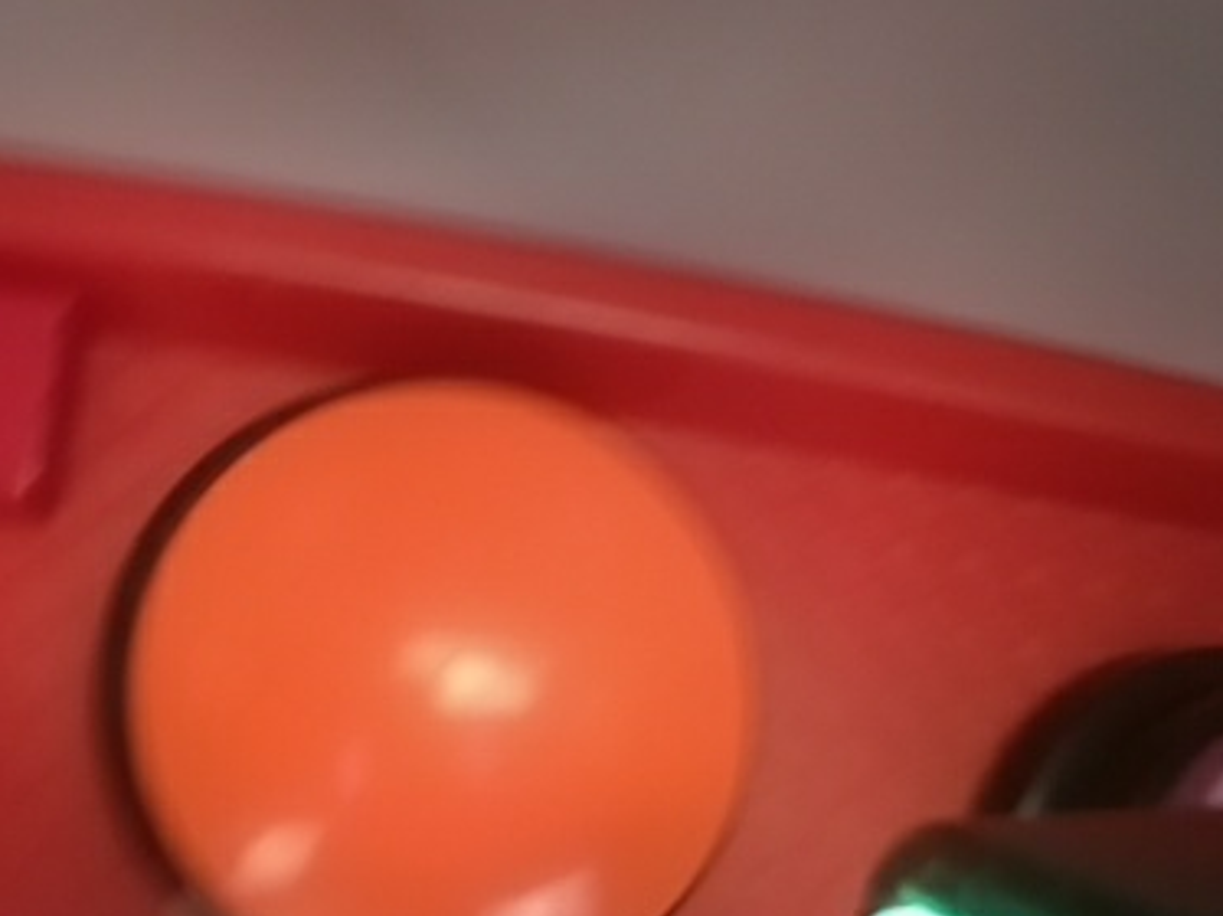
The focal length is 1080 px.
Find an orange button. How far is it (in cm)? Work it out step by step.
Pixel: (436, 685)
Endpoints: (219, 473), (661, 915)
Size in the image = √((661 - 219)² + (915 - 473)²) = 625 px
Physical size ≈ 7.2 cm
Distance = focal length × physical size / size in the image = 1080 × 7.2 / 625 = 12.4 cm
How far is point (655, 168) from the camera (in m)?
0.160
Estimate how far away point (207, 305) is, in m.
0.147
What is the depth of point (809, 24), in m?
0.167
